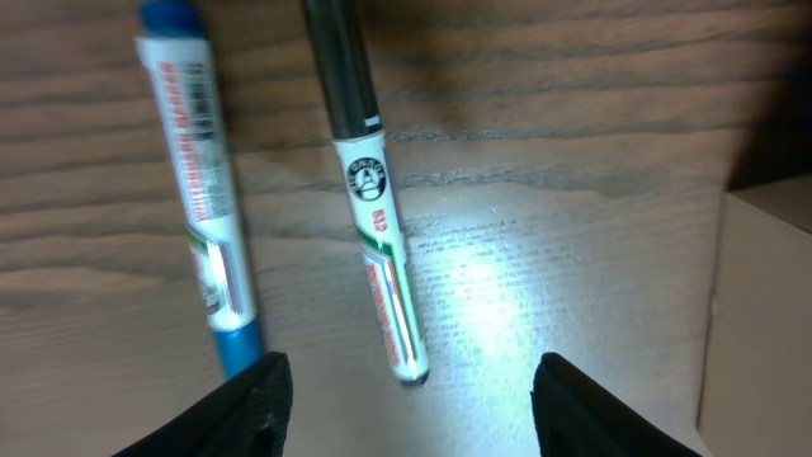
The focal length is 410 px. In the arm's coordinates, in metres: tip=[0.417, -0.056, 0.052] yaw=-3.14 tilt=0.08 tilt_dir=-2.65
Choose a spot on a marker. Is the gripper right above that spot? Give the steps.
Marker: pixel (334, 27)
Spot straight below the gripper: (397, 276)
Error right in the picture ≈ -0.017 m
Error up in the picture ≈ 0.073 m
Picture right, in the arm's axes = (cos(yaw), sin(yaw)) = (cos(-3.14), sin(-3.14)) = (-1.000, -0.002)
Picture up, in the arm's axes = (-sin(yaw), cos(yaw)) = (0.002, -1.000)
Move = error right × picture right + error up × picture up = -0.017 × (-1.000, -0.002) + 0.073 × (0.002, -1.000) = (0.017, -0.073) m
Goal = tip + move = (0.417, -0.056) + (0.017, -0.073) = (0.434, -0.129) m
Distance to move = √(0.017² + (-0.073)²) = 0.075 m
Lined up (within 0.02 m)? 0.075 ≥ 0.02, so no
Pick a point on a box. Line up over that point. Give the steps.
Box: pixel (756, 391)
Spot straight below the gripper: (397, 276)
Error right in the picture ≈ 0.133 m
Error up in the picture ≈ -0.046 m
Picture right, in the arm's axes = (cos(yaw), sin(yaw)) = (cos(-3.14), sin(-3.14)) = (-1.000, -0.002)
Picture up, in the arm's axes = (-sin(yaw), cos(yaw)) = (0.002, -1.000)
Move = error right × picture right + error up × picture up = 0.133 × (-1.000, -0.002) + (-0.046) × (0.002, -1.000) = (-0.133, 0.046) m
Goal = tip + move = (0.417, -0.056) + (-0.133, 0.046) = (0.284, -0.010) m
Distance to move = √((-0.133)² + 0.046²) = 0.141 m
Lined up already (within 0.02 m)? 0.141 ≥ 0.02, so no
